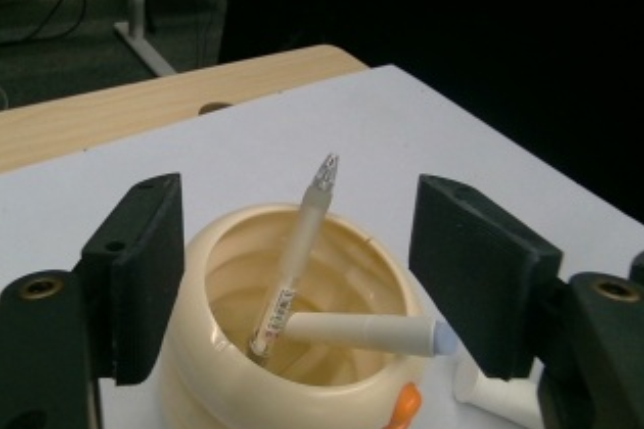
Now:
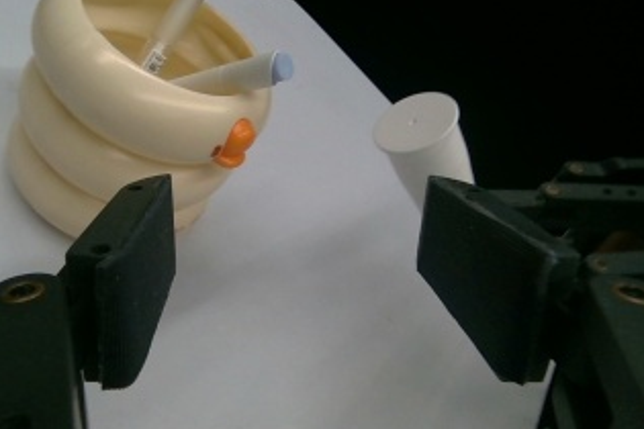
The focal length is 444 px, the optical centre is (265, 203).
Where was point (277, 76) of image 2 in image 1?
[439, 350]
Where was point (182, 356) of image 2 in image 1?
out of view
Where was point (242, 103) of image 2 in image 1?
[398, 369]
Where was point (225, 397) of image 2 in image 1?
out of view
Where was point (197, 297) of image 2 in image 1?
out of view
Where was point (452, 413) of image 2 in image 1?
out of view
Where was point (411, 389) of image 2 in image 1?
out of view
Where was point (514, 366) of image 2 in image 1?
on the gripper
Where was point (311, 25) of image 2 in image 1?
[419, 90]
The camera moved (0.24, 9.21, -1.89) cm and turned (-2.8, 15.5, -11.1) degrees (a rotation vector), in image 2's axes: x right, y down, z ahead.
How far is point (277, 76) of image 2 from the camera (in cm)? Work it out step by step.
Same point in image 1: (439, 350)
Lens distortion: small
Corrected for the turn = (439, 350) rotated by (2.8, -15.5, 11.1) degrees = (283, 336)
Shift in y = 336 - 76 = 260 px
Pixels from centre = 336 - 203 = 133 px
Depth = (focal length * move down - pixels from centre * move ahead) / shift = (444 * 9.21 - 133 * (-1.89)) / 260 = (4089.24 - (-251.37)) / 260 = 4340.61 / 260 = 16.7 cm
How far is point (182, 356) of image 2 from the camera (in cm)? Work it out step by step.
Same point in image 1: out of view, so can't triangulate
Depth: about 20.5 cm
